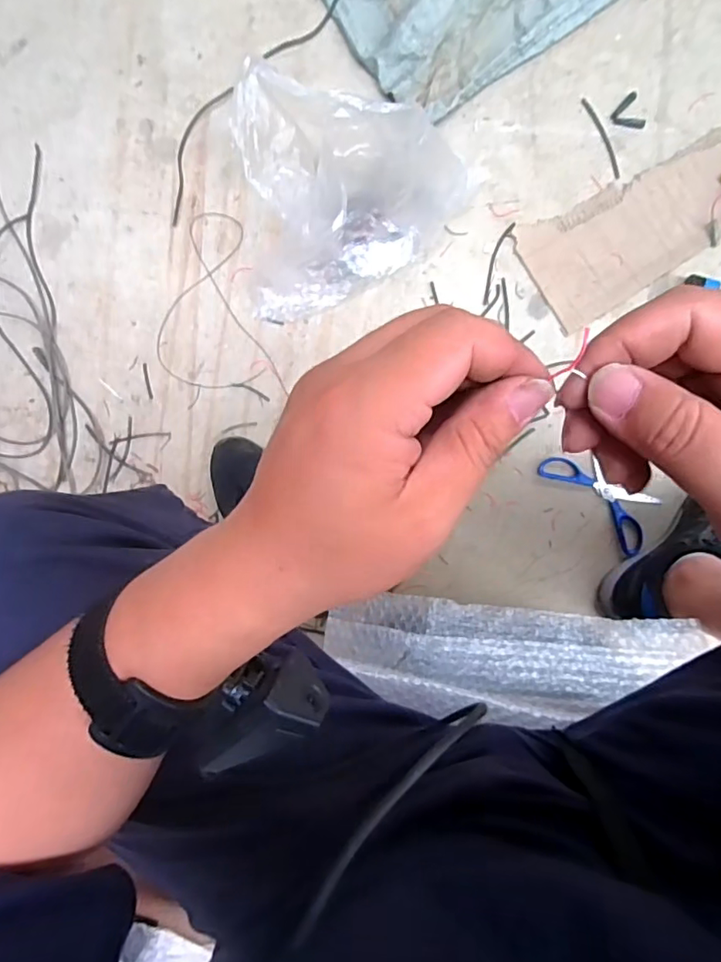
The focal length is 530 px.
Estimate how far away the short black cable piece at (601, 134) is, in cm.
70.6
